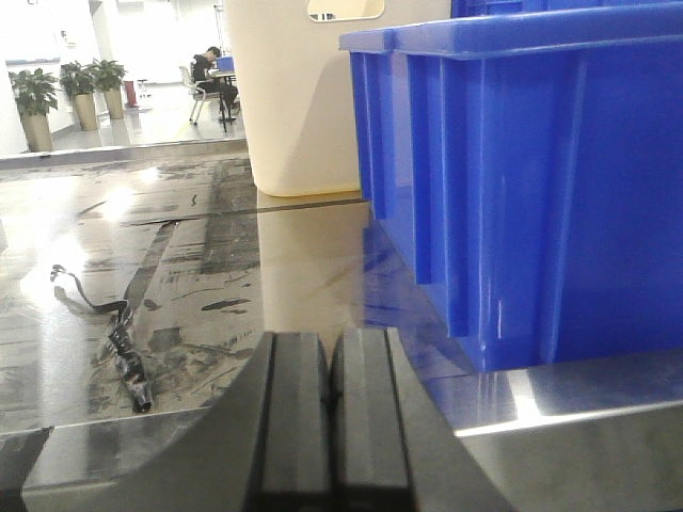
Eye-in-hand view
From where the picture was taken, point (545, 428) is about 22.5 cm away.
Measured from the camera, point (61, 332) is 34.6 cm away.
In this photo, of point (479, 173) and point (399, 237), the more distant one is point (399, 237).
